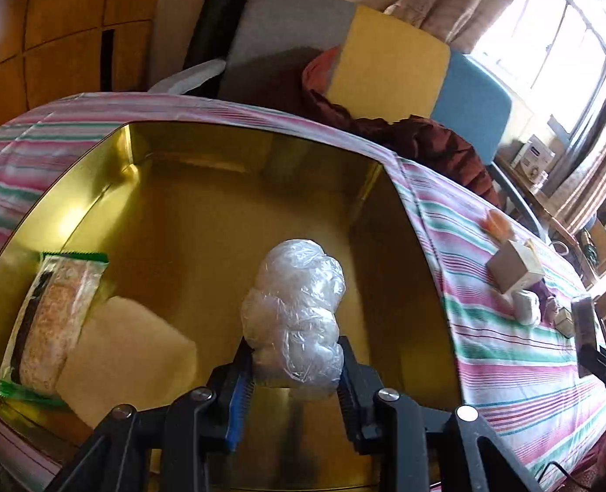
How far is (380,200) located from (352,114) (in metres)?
0.772

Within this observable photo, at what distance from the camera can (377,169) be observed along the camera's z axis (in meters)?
0.260

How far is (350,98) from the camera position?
0.843 metres

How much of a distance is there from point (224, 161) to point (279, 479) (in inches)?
10.89

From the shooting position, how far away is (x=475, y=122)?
0.837 m

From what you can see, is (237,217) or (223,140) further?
(223,140)

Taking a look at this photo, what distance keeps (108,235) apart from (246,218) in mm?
119

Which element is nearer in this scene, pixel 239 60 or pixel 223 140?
pixel 223 140

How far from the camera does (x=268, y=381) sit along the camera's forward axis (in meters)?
0.091

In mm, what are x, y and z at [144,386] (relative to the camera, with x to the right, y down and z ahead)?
(-69, 59, 90)

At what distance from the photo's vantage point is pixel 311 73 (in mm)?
664

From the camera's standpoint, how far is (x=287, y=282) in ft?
0.352

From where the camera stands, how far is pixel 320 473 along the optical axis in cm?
10.8

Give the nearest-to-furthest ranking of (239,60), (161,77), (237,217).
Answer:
(237,217) → (239,60) → (161,77)

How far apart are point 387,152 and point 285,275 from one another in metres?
0.408

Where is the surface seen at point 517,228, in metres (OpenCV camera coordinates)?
(0.506, -0.056, 0.485)

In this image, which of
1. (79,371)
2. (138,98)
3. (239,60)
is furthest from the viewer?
(239,60)

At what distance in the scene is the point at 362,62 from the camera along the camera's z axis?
761mm

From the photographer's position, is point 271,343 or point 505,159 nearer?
point 271,343

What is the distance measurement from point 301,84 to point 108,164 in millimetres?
586

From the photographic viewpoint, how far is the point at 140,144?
0.775 feet

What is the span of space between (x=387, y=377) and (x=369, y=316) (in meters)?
0.049

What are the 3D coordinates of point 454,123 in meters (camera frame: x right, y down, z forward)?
(0.590, -0.490, 0.852)
